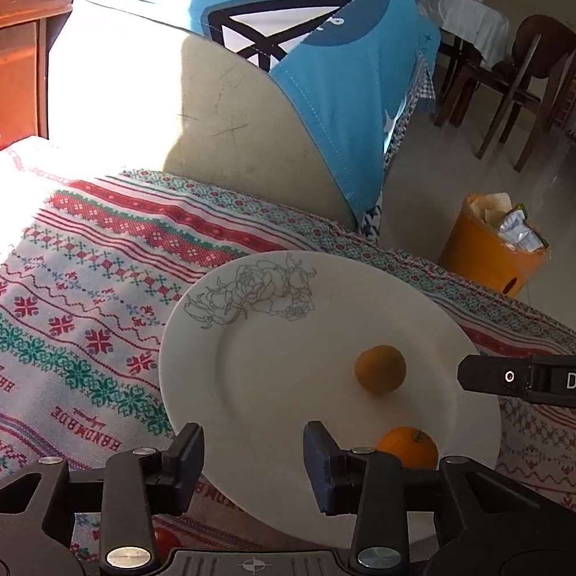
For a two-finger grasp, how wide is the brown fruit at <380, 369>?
The physical width of the brown fruit at <380, 369> comes out to 2.9 cm.

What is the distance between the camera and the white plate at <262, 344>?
The camera sees the white plate at <262, 344> at a depth of 24.8 cm.

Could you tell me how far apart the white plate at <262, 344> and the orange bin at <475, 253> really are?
A string stretched from the white plate at <262, 344> to the orange bin at <475, 253> would measure 58.4 cm.

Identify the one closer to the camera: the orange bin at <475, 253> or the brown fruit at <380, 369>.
Of the orange bin at <475, 253> and the brown fruit at <380, 369>, nearest the camera position is the brown fruit.

